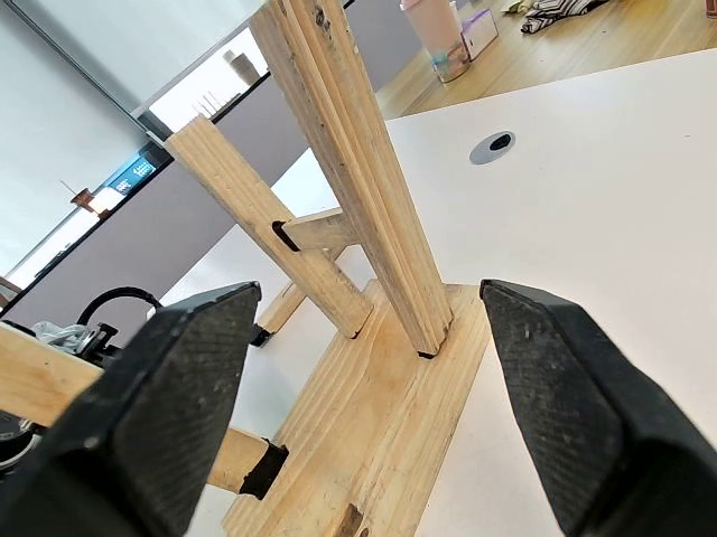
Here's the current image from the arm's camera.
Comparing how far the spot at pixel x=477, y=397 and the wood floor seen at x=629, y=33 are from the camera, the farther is the wood floor seen at x=629, y=33.
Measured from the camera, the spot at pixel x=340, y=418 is 259 mm away.
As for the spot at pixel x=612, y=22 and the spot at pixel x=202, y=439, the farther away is the spot at pixel x=612, y=22.
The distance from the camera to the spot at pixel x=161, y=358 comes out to 60 mm.
